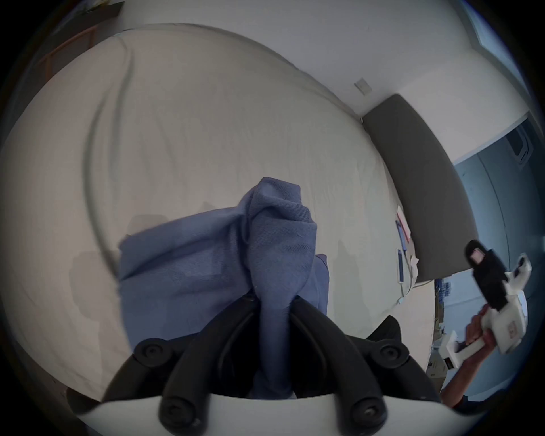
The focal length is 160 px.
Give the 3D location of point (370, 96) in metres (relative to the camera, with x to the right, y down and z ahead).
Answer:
(0.886, -1.110, 1.005)

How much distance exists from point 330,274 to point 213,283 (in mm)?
221

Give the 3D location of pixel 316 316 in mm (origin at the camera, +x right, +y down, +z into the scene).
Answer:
(22, 50, 70)

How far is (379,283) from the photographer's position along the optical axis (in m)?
0.390

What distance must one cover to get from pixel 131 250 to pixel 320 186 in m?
0.362

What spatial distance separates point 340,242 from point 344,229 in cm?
4.1

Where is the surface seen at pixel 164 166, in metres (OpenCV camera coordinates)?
(-0.147, -0.071, 0.181)

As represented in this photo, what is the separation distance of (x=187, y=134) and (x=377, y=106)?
1664 mm

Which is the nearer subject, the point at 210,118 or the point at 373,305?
the point at 210,118

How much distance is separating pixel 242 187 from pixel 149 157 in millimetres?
147

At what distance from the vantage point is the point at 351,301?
296mm

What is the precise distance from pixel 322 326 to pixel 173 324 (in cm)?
14.4

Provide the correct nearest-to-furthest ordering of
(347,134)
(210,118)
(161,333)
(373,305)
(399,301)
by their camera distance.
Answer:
(161,333) < (210,118) < (373,305) < (399,301) < (347,134)

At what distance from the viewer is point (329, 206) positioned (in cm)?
35.2

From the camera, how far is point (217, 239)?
0.176m

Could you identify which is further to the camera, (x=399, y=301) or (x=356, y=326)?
(x=399, y=301)

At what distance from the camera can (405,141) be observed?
0.866 m

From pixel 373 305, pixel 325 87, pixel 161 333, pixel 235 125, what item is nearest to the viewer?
pixel 161 333

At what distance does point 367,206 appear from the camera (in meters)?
0.490

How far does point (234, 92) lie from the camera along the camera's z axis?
31.6 cm

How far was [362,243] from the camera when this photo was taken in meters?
0.392

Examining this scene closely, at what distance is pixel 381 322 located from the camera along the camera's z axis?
34.9cm

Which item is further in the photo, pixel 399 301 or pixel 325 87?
pixel 325 87
